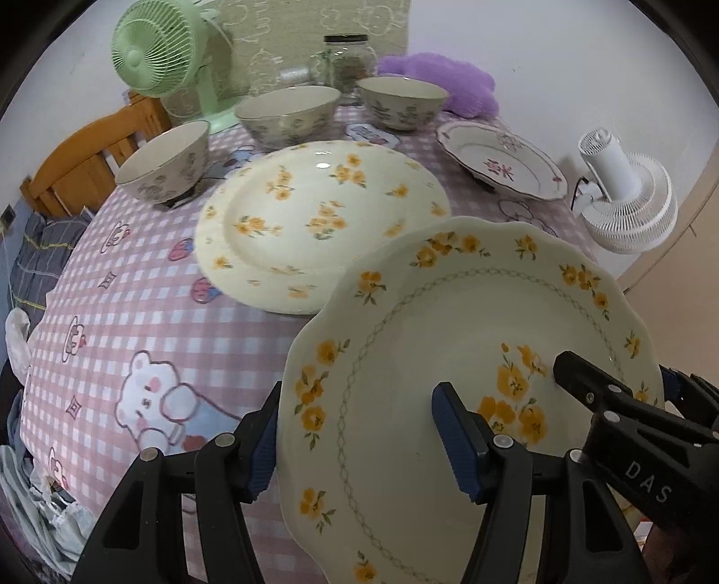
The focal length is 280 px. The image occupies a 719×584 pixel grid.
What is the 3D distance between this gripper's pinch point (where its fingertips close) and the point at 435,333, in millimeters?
45

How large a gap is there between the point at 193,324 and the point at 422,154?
1.028 ft

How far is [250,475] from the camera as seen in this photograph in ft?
0.214

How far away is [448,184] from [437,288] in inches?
7.50

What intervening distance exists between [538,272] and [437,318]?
0.072m

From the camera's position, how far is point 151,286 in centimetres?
20.2

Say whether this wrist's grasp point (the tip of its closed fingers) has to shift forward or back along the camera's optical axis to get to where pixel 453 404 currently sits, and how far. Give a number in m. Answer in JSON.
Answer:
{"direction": "back", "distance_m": 0.032}

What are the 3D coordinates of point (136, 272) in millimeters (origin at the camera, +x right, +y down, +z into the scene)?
(-230, -43, 210)

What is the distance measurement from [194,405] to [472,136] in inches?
17.00

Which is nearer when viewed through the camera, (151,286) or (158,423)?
(158,423)

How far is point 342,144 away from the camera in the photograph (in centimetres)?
24.7

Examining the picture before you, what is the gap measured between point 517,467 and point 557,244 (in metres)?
0.133

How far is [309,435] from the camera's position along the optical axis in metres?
0.098

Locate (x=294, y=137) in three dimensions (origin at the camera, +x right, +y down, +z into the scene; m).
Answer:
(-0.074, -0.193, 0.251)

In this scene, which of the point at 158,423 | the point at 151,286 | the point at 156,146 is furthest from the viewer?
the point at 156,146

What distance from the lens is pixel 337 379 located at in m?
0.114

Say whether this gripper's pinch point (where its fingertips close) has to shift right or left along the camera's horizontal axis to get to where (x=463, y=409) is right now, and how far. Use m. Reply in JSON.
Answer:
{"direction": "right", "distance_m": 0.038}

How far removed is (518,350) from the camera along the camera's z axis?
0.134 meters

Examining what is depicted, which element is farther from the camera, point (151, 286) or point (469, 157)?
point (469, 157)

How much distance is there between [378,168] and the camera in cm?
23.7

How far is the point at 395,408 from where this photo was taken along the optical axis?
0.122 metres

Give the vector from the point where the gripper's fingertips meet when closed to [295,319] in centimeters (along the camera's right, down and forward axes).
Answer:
(-4.6, -3.1, 5.7)

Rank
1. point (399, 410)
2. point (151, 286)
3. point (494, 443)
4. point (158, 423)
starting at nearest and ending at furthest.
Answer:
point (494, 443) → point (399, 410) → point (158, 423) → point (151, 286)

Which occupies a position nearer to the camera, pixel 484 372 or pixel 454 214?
pixel 484 372

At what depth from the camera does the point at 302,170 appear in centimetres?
24.6

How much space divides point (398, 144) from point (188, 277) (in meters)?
0.292

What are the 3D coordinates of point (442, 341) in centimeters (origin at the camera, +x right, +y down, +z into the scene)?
(4.0, 1.4, 13.5)
